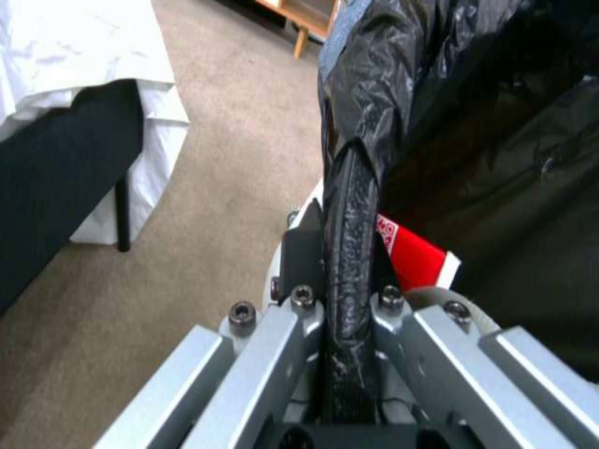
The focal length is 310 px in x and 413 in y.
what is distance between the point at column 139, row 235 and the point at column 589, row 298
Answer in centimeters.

The distance of the point at column 139, row 235 from the point at column 589, row 298 is about 77.5 cm.

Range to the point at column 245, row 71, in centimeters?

The point at column 245, row 71 sits 142.0 cm from the camera.

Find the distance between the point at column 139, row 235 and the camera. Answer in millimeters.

The estimated depth of the point at column 139, row 235 from the camera is 725 mm.

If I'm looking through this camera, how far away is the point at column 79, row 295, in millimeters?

The camera sees the point at column 79, row 295 at a depth of 603 mm.

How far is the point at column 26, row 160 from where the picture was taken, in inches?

From where the picture was taken, the point at column 26, row 160 is about 13.6 in away.

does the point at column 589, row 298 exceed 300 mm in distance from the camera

nope

